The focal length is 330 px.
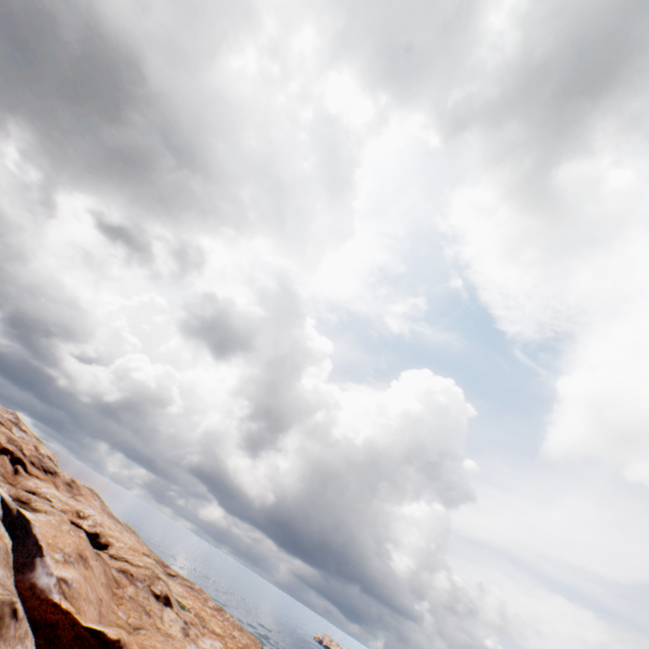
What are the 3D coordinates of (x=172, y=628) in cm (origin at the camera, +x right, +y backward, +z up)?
(-1356, -2904, -2696)

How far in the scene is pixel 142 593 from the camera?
2956 centimetres

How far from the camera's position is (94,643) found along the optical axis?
62.9 feet

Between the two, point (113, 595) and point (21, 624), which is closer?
point (21, 624)

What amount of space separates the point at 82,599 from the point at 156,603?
11.2 meters

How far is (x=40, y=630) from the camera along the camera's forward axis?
1905cm

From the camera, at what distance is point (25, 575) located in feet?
66.0

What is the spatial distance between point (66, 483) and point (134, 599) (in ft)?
87.2

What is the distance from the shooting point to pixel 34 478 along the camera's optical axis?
40591 mm

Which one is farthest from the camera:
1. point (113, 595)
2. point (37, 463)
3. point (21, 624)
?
point (37, 463)

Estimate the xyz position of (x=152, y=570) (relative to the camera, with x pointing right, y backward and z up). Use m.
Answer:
(-17.35, -32.95, -24.81)

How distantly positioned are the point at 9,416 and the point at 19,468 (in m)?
19.5

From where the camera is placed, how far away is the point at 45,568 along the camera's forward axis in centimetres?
2087

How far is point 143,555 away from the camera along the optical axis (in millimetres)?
36014

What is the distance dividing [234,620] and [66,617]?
140 feet

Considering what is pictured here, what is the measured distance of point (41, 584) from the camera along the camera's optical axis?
785 inches

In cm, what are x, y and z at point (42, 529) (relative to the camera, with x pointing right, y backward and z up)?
(-1982, -2295, -1441)

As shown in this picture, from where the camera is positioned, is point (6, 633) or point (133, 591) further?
point (133, 591)

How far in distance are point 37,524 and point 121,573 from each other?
10.5 metres

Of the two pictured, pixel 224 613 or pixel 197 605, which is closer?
pixel 197 605

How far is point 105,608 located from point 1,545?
10765 mm

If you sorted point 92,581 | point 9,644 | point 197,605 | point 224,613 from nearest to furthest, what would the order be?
point 9,644, point 92,581, point 197,605, point 224,613

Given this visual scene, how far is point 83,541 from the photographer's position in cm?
2588
